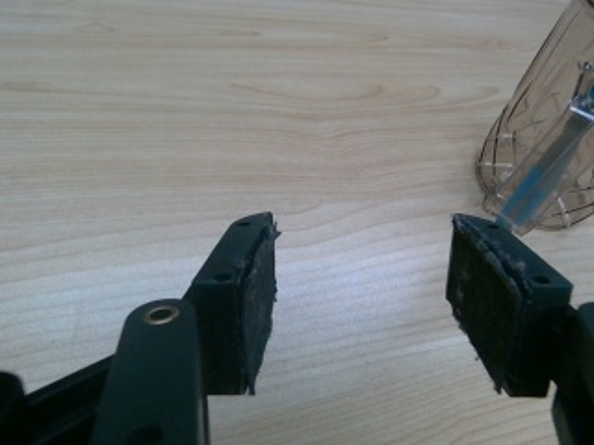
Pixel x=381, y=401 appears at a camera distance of fifteen centimetres.
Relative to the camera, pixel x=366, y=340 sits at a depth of sixteen centimetres.
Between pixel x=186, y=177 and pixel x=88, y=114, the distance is seven centimetres.
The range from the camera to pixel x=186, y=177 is twenty centimetres.
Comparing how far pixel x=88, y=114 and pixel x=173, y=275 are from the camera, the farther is pixel x=88, y=114.
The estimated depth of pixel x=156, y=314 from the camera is seven centimetres.
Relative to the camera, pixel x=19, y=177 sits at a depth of nineteen centimetres.
